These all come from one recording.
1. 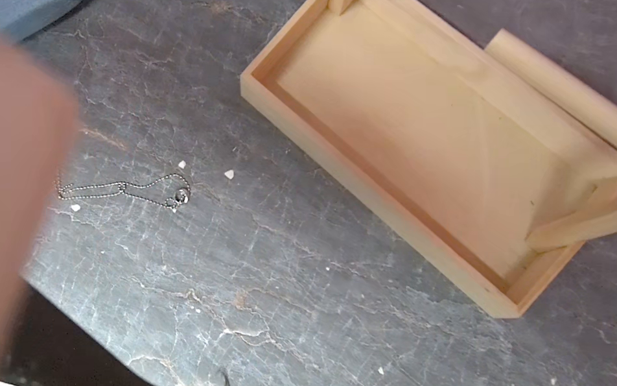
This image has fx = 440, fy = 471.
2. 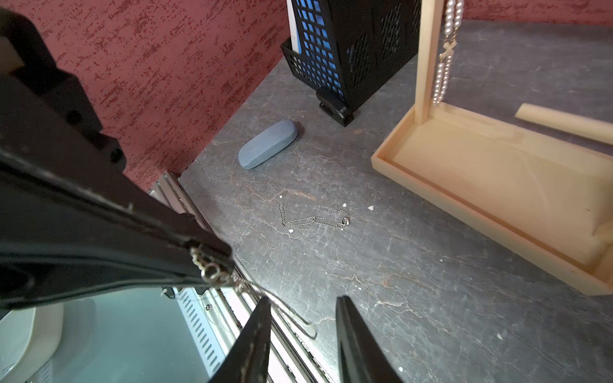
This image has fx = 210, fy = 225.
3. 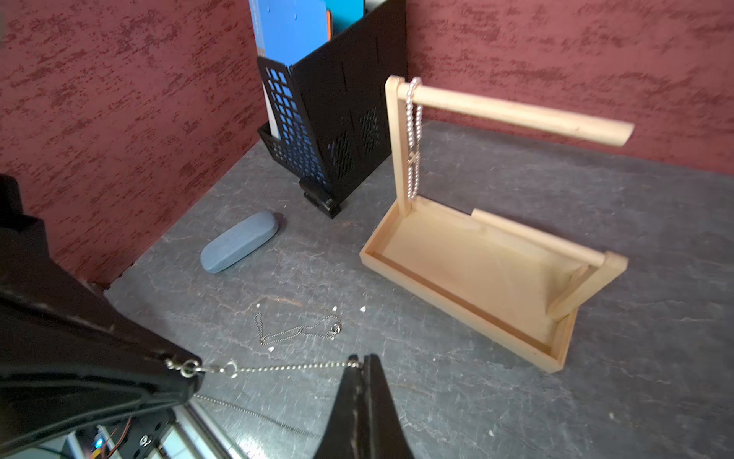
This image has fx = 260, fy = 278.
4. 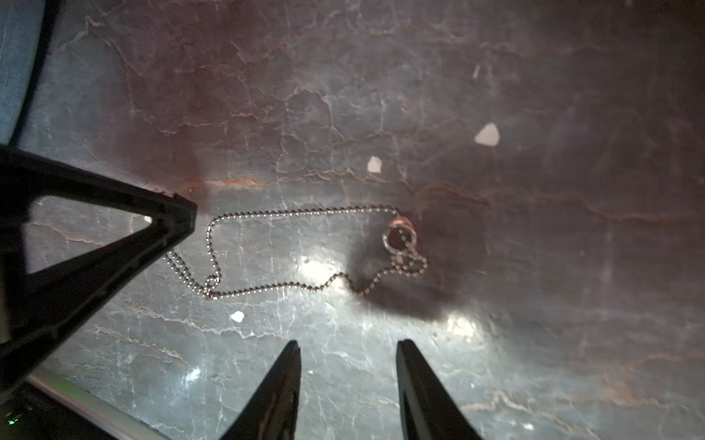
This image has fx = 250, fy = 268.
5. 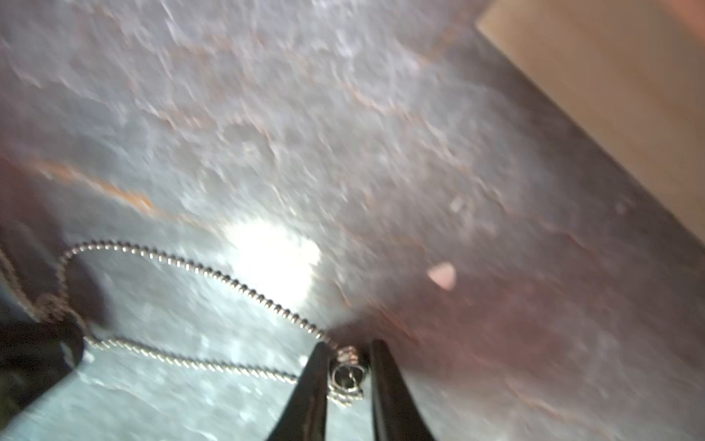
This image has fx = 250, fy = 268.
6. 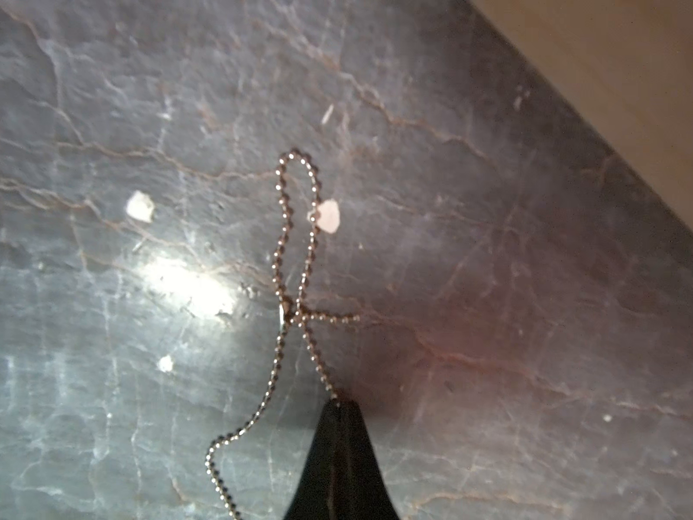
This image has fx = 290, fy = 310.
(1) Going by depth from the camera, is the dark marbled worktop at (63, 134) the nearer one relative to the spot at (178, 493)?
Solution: Yes.
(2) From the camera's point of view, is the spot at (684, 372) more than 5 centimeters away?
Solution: Yes.
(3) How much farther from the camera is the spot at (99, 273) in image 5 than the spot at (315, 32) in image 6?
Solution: 3.2 centimeters.
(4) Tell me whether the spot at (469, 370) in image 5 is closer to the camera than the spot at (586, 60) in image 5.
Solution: No.
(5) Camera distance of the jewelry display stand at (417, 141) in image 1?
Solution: 46.2 centimeters.
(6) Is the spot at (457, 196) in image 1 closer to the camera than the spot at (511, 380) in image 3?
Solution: No.
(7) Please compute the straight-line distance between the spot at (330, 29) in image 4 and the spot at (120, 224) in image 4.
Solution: 17.0 centimeters.
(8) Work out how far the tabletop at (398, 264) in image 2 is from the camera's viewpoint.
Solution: 33.5 centimeters.
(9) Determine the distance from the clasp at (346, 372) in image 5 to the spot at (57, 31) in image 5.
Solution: 15.3 centimeters.
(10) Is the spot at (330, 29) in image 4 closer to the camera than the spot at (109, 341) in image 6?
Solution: No.
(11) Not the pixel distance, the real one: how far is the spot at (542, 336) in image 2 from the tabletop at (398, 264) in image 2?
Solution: 16.3 centimeters.
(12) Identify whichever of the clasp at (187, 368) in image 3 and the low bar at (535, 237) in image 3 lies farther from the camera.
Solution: The low bar.
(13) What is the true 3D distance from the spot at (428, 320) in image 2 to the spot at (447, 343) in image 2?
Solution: 2.9 centimeters.
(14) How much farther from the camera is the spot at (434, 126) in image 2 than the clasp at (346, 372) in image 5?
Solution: 30.7 centimeters.
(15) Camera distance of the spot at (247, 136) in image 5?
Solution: 8.5 centimeters.
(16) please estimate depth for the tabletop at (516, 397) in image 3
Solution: 32.8 centimeters.
